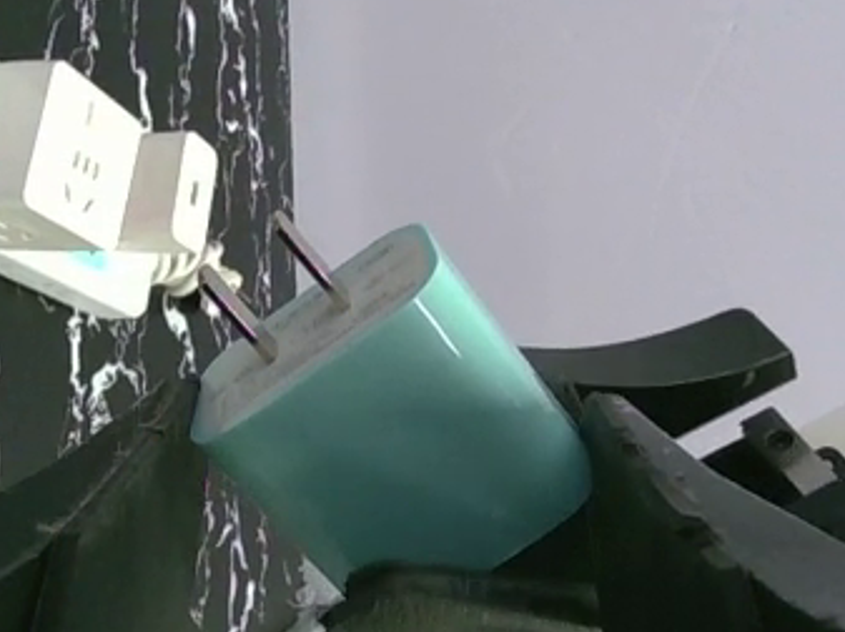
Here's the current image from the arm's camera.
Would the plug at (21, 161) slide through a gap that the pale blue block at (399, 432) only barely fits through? no
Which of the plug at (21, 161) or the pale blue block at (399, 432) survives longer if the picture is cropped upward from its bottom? the plug
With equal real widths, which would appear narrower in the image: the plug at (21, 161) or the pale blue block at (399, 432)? the plug
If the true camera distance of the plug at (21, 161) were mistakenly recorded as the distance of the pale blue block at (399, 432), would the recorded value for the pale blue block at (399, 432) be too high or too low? too high
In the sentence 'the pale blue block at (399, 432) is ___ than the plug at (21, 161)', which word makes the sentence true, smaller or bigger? smaller
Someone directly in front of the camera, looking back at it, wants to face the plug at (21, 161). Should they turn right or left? right
